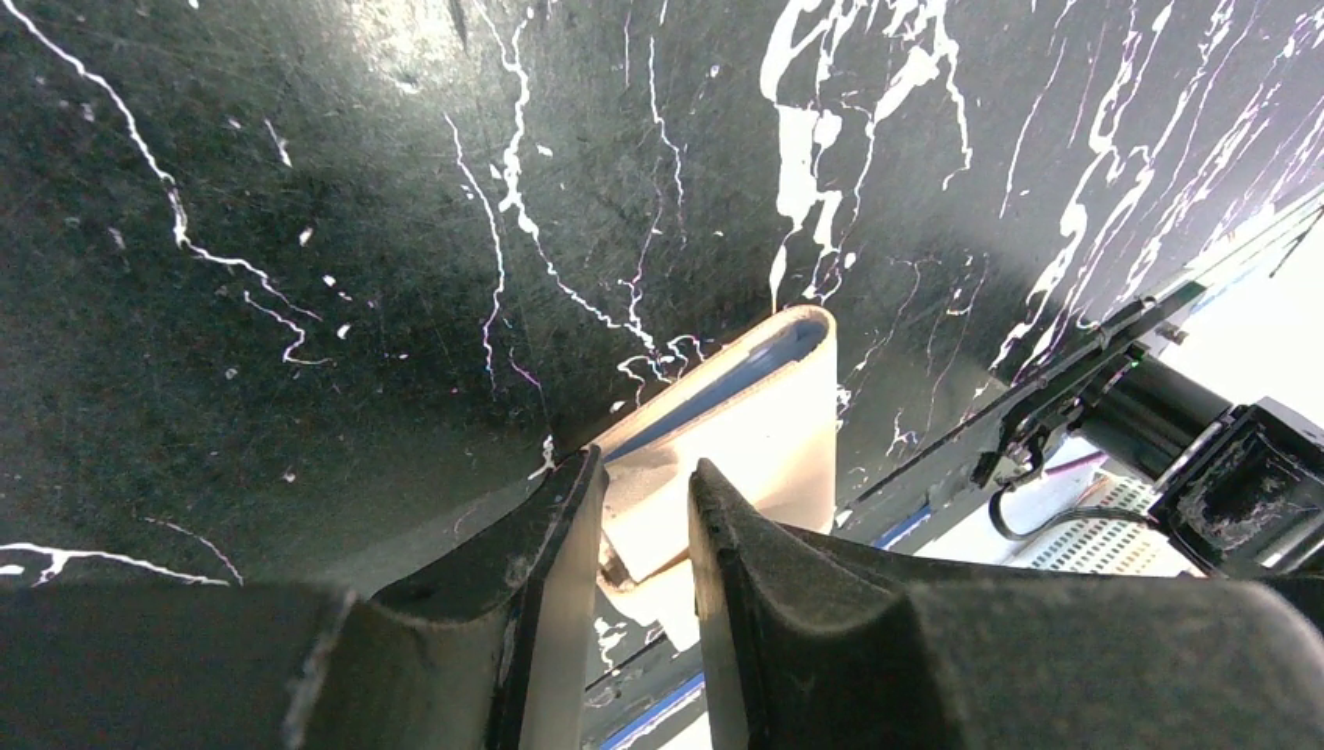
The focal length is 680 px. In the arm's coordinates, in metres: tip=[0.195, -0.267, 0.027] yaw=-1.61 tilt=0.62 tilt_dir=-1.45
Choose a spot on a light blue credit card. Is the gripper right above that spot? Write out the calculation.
Light blue credit card: at (733, 382)
Where the gripper would land: (623, 444)
Offset right in the image ~ 0.031 m
Offset up in the image ~ 0.004 m
Image right, in the arm's axes = (cos(yaw), sin(yaw)) = (cos(-1.61), sin(-1.61)) = (-0.039, -0.999)
Image up, in the arm's axes = (-sin(yaw), cos(yaw)) = (0.999, -0.039)
Move = offset right * image right + offset up * image up = 0.031 * (-0.039, -0.999) + 0.004 * (0.999, -0.039) = (0.003, -0.031) m
Target = tip + move = (0.195, -0.267) + (0.003, -0.031) = (0.198, -0.298) m
Distance to move = sqrt(0.003**2 + (-0.031)**2) = 0.031 m
Lined up (within 0.02 m)? 0.031 >= 0.02, so no
